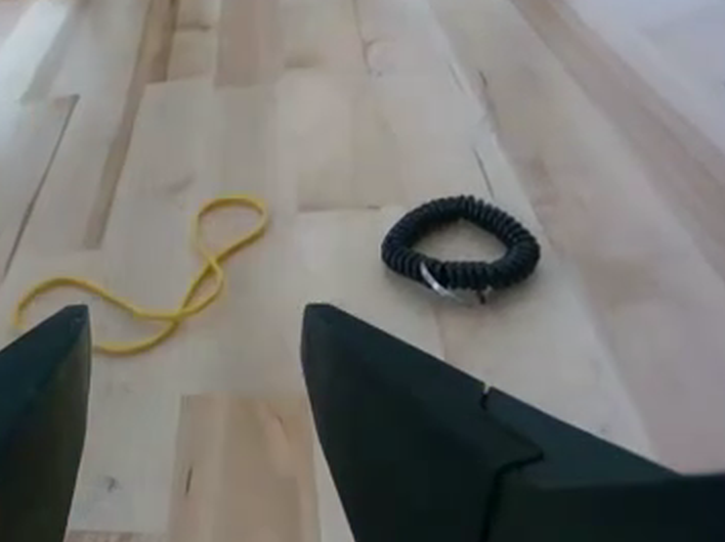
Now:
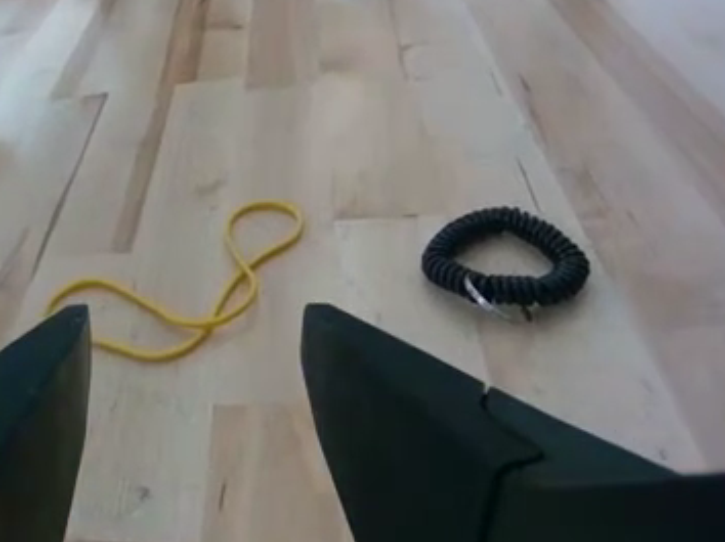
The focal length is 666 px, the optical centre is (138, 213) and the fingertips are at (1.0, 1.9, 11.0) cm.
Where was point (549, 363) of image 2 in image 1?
[502, 343]
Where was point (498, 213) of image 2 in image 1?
[454, 202]
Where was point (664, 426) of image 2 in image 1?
[610, 402]
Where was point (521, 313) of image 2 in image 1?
[475, 297]
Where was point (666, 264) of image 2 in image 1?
[612, 246]
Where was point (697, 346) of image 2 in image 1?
[640, 324]
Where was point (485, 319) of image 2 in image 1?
[441, 303]
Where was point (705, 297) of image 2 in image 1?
[647, 276]
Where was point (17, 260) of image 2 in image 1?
out of view
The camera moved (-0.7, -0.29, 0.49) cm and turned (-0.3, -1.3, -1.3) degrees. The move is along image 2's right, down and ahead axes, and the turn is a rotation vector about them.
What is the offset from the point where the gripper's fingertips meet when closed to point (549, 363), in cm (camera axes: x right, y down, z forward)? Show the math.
Same point in image 1: (502, 343)
Lens distortion: small
Without the rotation = (502, 343) rotated by (0.3, 1.3, 1.3) degrees = (518, 350)
Parallax in x = 518 - 549 = -31 px
Pixels from centre = 518 - 138 = 380 px
Depth = (focal length * move right - pixels from centre * move ahead) / parallax = (666 * (-0.7) - 380 * 0.49) / (-31) = (-466.2 - 186.2) / (-31) = -652.4 / (-31) = 21.0 cm
Right of the camera: about 13.1 cm
Down from the camera: about 4.8 cm
From the fingertips = (right, down, depth) - fingertips = (13.1, 4.8, 21.0) - (1.0, 1.9, 11.0) = (12.1, 2.9, 10.0) cm
Is that point where the fingertips would close? no
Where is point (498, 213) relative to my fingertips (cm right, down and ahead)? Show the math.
Same point in image 1: (454, 202)
Lens distortion: small
Without the rotation = (454, 202) rotated by (0.3, 1.3, 1.3) degrees = (473, 206)
Parallax in x = 473 - 498 = -25 px
Pixels from centre = 473 - 138 = 335 px
Depth = (focal length * move right - pixels from centre * move ahead) / parallax = (666 * (-0.7) - 335 * 0.49) / (-25) = (-466.2 - 164.15) / (-25) = -630.35 / (-25) = 25.2 cm
Right of the camera: about 13.8 cm
Down from the camera: about 0.0 cm
From the fingertips = (right, down, depth) - fingertips = (13.8, 0.0, 25.2) - (1.0, 1.9, 11.0) = (12.8, -1.9, 14.2) cm
Is that point where the fingertips would close? no
